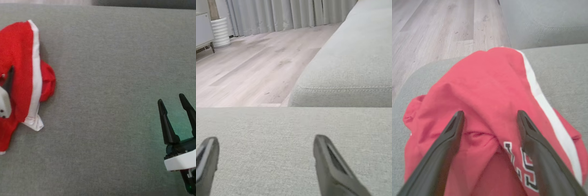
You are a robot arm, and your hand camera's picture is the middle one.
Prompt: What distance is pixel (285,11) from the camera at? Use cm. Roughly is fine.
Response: 365

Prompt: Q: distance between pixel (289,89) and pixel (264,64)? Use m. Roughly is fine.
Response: 0.70

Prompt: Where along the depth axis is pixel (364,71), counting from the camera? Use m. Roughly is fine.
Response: 0.58

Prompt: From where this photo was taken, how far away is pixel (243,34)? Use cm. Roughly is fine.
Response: 394

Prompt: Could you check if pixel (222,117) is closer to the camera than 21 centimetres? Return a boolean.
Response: False

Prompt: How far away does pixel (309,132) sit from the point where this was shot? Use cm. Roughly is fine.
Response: 31

